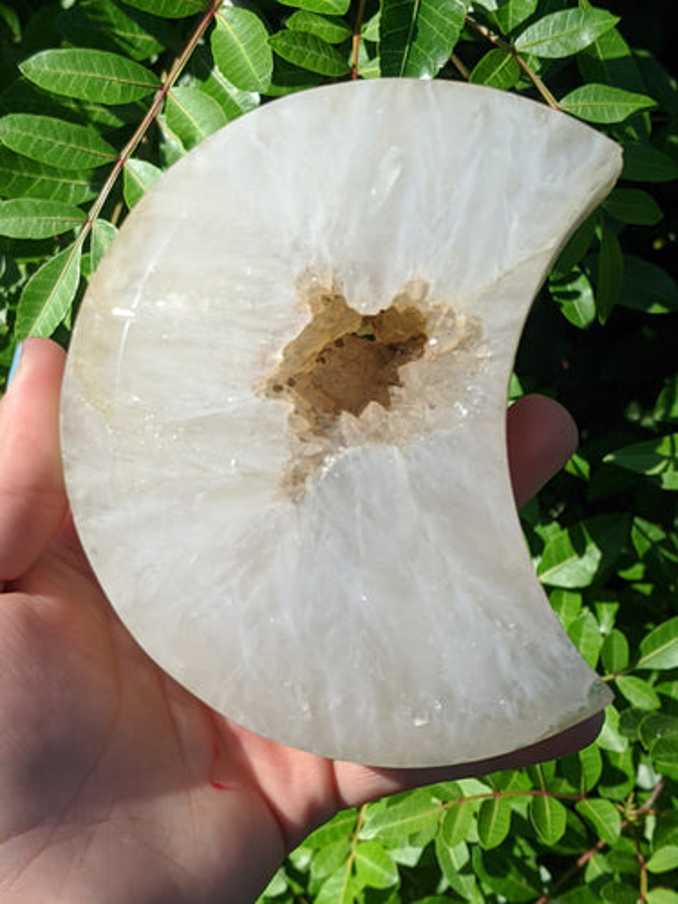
Give your best guess for how wide the white quartz stone is. Report lengths in metres. Roughly is fine. Leave out the unit.
0.10
Which is of larger size, the green leaf at <91, 75> or the white quartz stone?
white quartz stone
Depth to the white quartz stone, please. Report lengths in metres. Roughly is fine. Leave out the unit.
0.30
Estimate the real-world distance between the white quartz stone at <366, 498> and the green leaf at <91, 75>. Report lengths in metres. Roughly is fine. Leave out the unit.
0.12
How much distance separates the camera from the green leaf at <91, 75> in metres? Roughly is fine. Leave out the unit.
0.32
